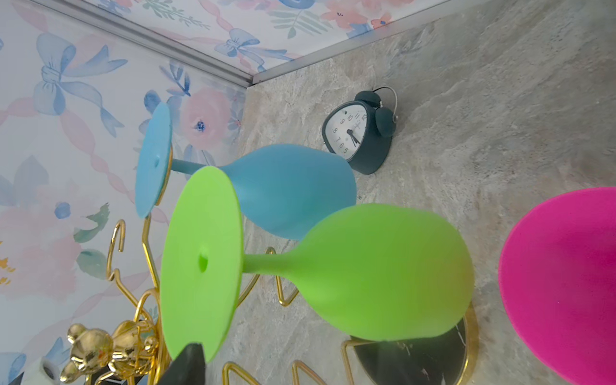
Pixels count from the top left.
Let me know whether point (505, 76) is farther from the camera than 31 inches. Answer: no
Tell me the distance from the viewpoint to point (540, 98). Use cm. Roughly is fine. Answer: 32 centimeters
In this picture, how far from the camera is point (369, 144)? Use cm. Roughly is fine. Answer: 41 centimeters
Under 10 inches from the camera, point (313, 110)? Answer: no
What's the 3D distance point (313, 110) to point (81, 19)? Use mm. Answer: 482 millimeters
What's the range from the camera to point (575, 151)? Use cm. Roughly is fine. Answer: 29 centimeters
